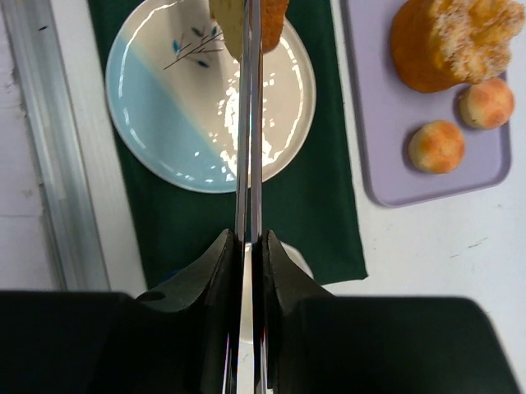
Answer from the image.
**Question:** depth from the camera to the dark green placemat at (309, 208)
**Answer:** 36.7 centimeters

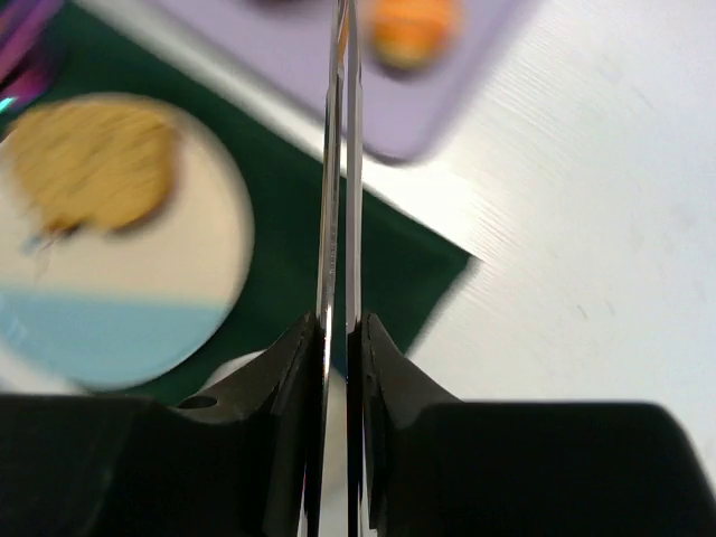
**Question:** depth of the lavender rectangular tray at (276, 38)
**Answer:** 33.5 centimeters

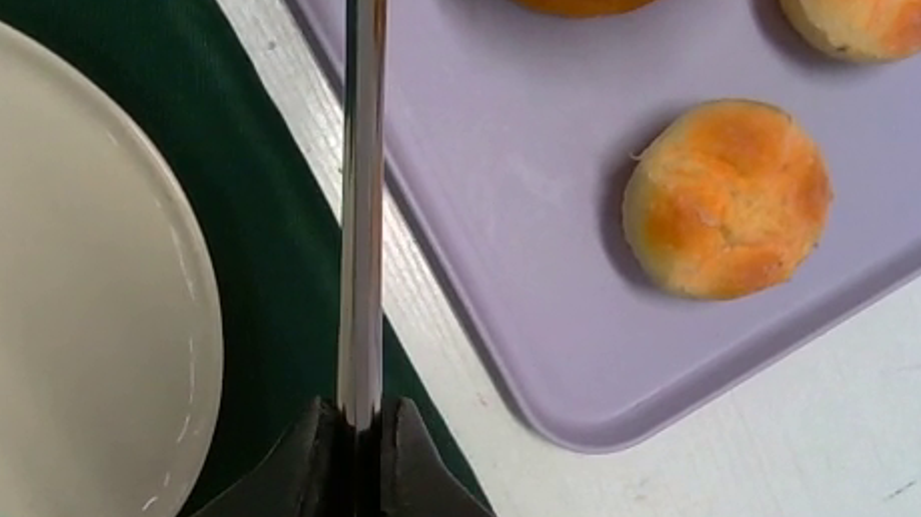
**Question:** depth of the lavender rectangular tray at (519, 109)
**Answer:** 26.6 centimeters

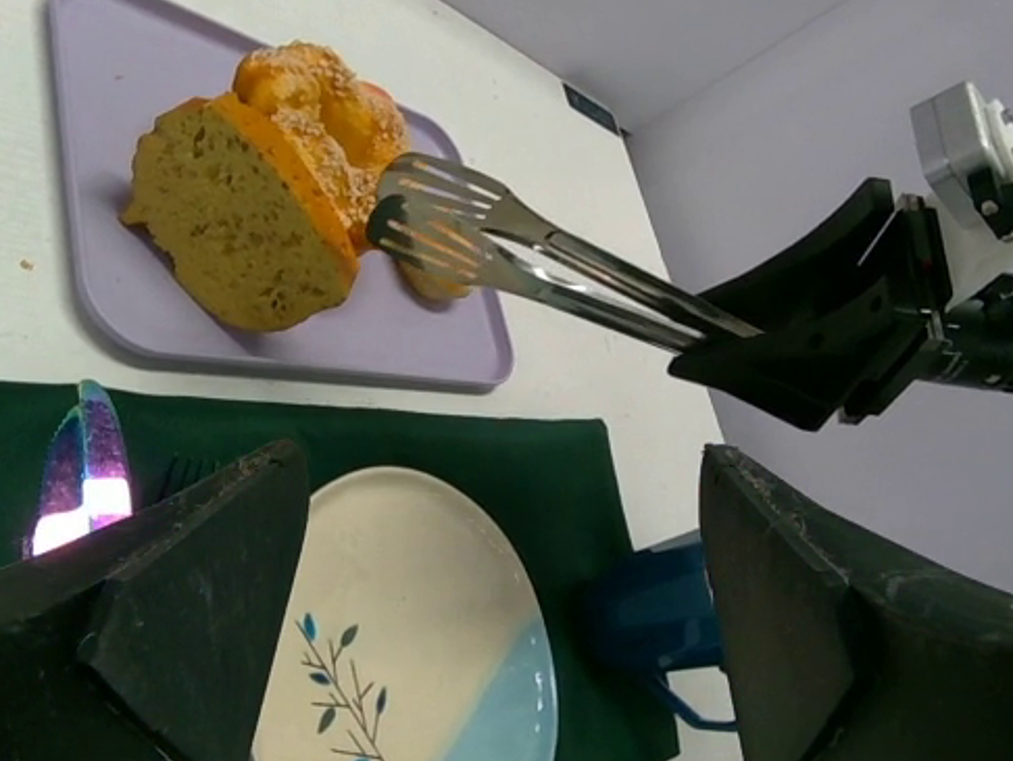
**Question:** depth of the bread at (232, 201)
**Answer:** 37.9 centimeters

